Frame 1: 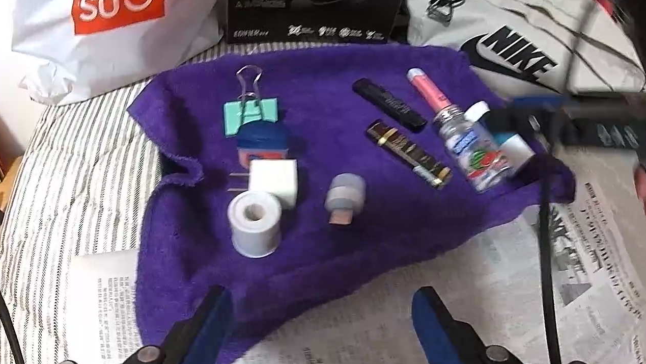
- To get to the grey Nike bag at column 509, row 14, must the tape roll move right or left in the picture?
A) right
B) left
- A
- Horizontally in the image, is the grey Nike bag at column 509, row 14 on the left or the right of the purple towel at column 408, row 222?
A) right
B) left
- A
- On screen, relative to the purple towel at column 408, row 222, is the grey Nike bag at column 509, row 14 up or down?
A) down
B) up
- B
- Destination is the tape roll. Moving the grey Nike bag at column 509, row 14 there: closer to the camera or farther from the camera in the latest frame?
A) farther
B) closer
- B
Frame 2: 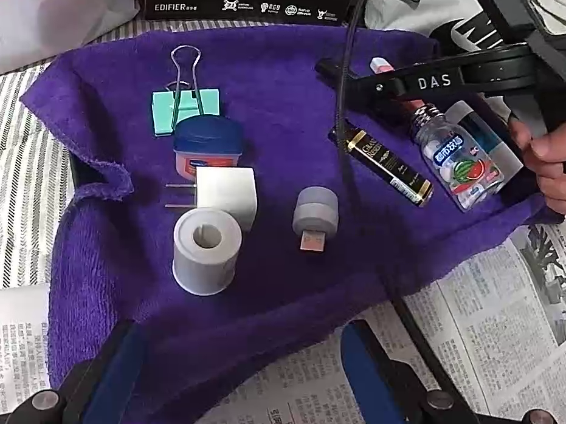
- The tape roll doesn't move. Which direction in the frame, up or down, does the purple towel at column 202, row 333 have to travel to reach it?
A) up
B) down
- A
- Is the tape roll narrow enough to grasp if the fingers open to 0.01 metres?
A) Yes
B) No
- B
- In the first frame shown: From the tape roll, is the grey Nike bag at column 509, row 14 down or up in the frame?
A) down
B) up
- B
